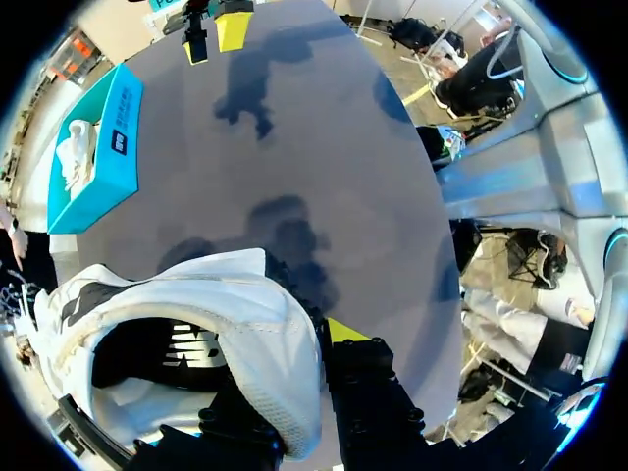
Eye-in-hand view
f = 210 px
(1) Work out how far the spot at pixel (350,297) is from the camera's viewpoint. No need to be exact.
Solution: 38 cm.
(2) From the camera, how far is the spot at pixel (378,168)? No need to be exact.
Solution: 38 cm.
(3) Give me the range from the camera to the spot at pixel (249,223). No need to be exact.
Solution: 36 cm.
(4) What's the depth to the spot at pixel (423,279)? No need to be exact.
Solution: 39 cm.
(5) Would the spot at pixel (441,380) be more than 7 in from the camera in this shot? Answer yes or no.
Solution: Yes.
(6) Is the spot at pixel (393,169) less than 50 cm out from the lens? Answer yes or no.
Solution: Yes.
